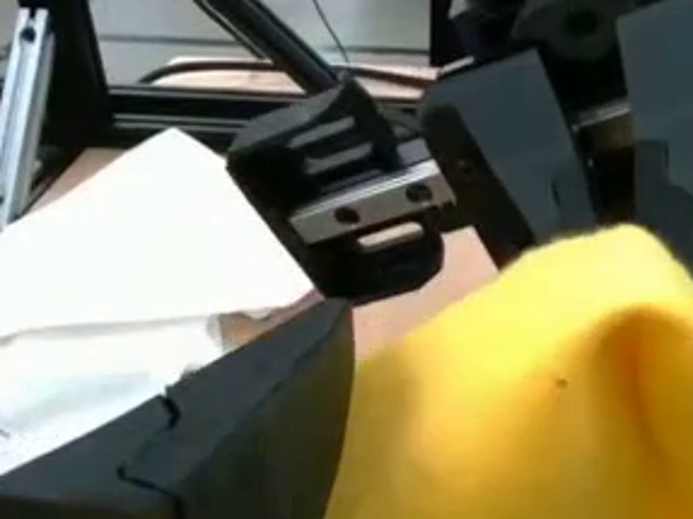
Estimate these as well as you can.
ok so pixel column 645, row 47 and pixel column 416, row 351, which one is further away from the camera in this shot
pixel column 645, row 47
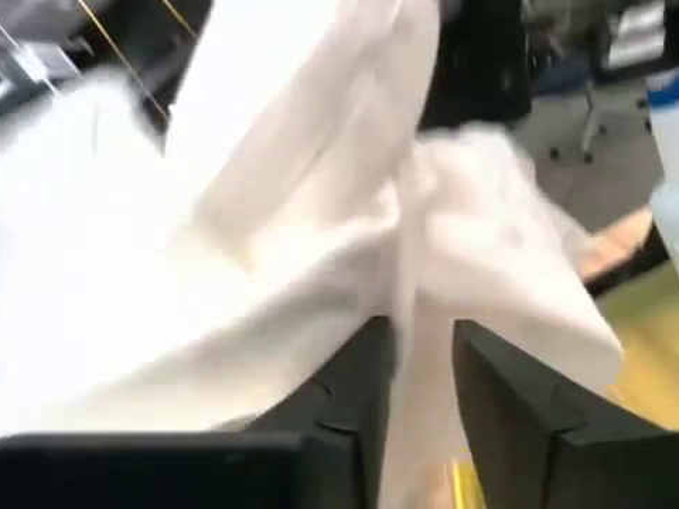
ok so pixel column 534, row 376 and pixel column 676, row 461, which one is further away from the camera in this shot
pixel column 534, row 376
